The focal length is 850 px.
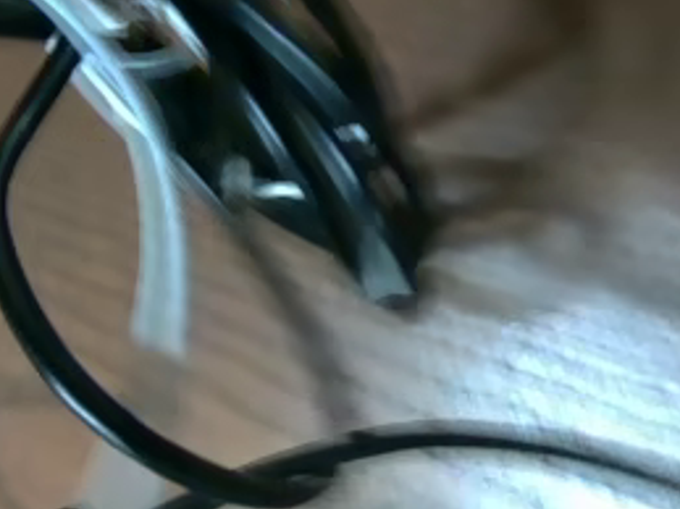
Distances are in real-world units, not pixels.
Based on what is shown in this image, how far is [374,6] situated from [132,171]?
0.08 m

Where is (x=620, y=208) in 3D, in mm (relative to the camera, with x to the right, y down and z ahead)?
(52, -9, 155)

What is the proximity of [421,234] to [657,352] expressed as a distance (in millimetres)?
54

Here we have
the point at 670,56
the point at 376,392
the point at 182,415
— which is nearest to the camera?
the point at 670,56

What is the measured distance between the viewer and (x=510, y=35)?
16.2 centimetres

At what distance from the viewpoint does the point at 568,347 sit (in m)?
0.17

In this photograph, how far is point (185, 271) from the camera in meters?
0.22

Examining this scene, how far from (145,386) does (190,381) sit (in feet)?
0.06

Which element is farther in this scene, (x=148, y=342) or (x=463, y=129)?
(x=148, y=342)

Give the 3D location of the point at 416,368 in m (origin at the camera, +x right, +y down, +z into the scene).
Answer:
(0.017, 0.025, 0.186)

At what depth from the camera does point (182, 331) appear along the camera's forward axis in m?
0.22

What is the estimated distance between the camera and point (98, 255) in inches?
9.31

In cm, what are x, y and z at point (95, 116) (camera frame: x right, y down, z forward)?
(-6.3, -3.6, 22.8)

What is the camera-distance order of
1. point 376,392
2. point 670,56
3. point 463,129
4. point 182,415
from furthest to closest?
1. point 182,415
2. point 376,392
3. point 463,129
4. point 670,56

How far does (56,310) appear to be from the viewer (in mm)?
250

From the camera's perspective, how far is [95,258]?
0.779ft

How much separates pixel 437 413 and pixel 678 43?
9.1 centimetres

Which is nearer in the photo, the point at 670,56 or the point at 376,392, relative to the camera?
the point at 670,56

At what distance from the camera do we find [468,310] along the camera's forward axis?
0.579 feet

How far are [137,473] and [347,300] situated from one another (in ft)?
0.30

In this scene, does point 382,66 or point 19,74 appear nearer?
point 382,66

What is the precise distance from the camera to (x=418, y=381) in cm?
18.7
